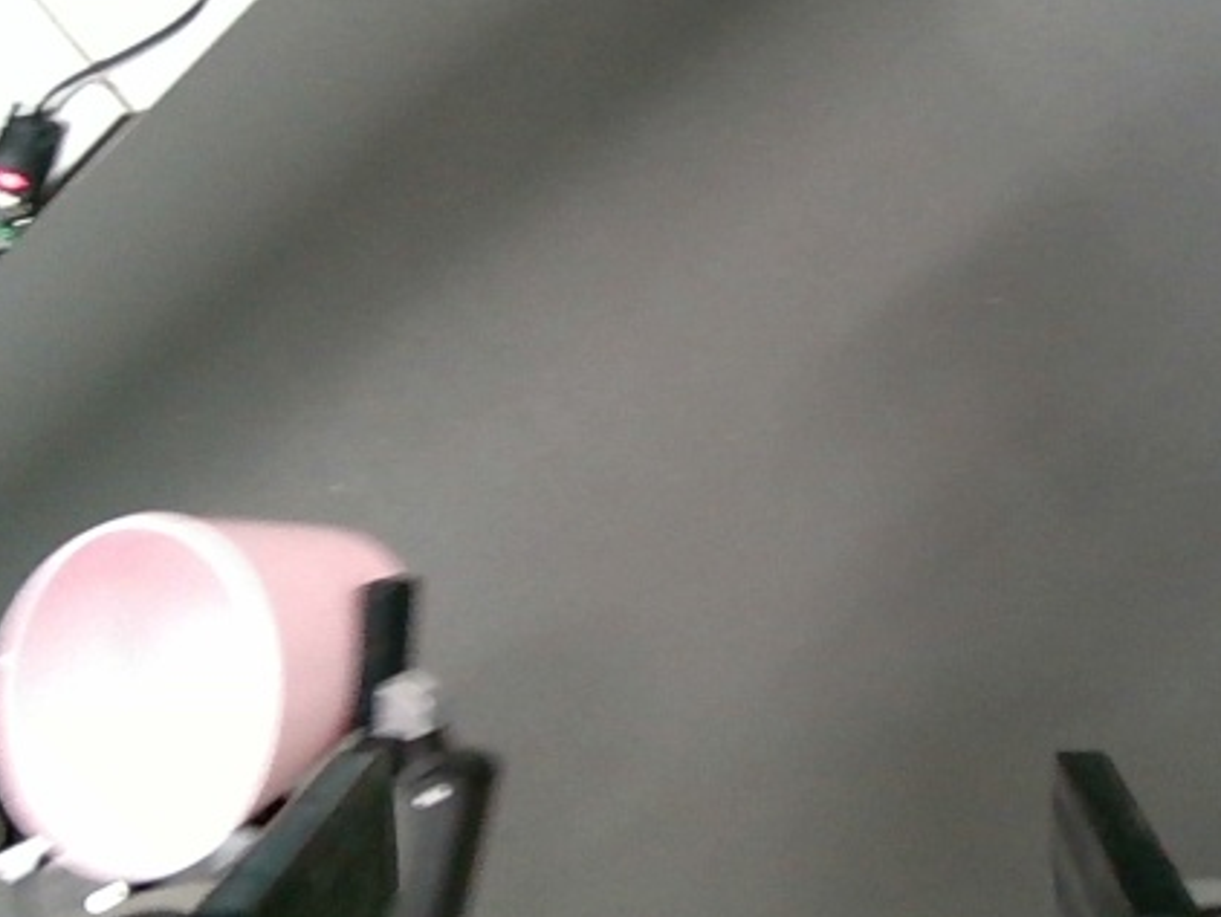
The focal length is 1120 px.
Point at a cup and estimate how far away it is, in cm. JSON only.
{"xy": [134, 687], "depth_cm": 29.3}
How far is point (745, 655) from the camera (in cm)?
66.4
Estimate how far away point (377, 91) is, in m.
0.65
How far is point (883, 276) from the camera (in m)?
0.62
